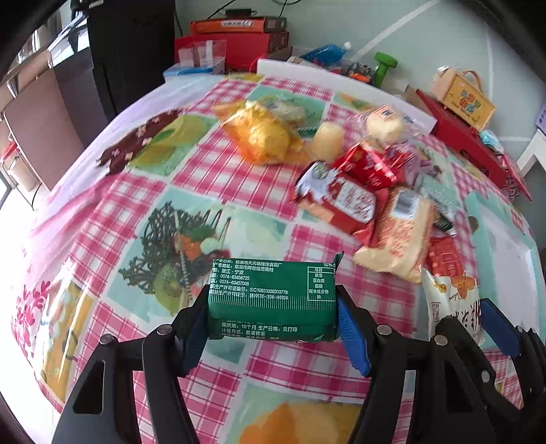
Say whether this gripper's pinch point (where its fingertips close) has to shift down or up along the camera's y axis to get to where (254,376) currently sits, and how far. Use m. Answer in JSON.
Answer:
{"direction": "down", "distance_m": 0.058}

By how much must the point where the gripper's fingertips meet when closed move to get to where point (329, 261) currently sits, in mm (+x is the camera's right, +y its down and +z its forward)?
(45, -14, 29)

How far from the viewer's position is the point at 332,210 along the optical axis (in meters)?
0.162

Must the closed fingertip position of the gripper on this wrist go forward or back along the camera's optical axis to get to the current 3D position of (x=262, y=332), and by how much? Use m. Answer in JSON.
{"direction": "back", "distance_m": 0.034}

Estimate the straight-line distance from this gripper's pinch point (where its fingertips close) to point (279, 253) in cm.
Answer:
3.6

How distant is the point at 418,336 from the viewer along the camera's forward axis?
13.1cm

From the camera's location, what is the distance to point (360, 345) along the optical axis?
69mm

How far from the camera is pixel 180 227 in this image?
0.162 meters

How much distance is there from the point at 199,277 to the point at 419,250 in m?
0.170

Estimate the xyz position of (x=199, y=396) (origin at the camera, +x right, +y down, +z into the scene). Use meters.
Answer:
(-0.049, 0.107, 0.103)

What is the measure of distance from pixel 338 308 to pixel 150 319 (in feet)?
0.412

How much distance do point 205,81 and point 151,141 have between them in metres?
0.207

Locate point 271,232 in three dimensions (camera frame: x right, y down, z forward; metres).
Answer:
(0.000, -0.002, 0.167)

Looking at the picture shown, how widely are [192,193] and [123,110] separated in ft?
1.648

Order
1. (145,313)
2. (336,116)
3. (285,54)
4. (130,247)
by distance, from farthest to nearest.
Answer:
(285,54) → (336,116) → (130,247) → (145,313)

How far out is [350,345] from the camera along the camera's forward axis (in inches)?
3.14

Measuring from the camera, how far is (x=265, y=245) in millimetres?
161

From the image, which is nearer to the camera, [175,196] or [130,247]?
[130,247]

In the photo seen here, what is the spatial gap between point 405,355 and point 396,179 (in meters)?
0.141

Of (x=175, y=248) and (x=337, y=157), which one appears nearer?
(x=175, y=248)

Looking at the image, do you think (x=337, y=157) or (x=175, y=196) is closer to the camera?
(x=175, y=196)

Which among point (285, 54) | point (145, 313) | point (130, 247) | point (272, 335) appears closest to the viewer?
point (272, 335)

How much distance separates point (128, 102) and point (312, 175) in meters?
0.580

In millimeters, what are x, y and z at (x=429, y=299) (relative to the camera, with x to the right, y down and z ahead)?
(91, 37, 92)

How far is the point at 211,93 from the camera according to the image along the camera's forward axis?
27.5cm

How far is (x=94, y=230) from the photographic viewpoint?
148 millimetres

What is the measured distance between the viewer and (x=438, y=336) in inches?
2.40
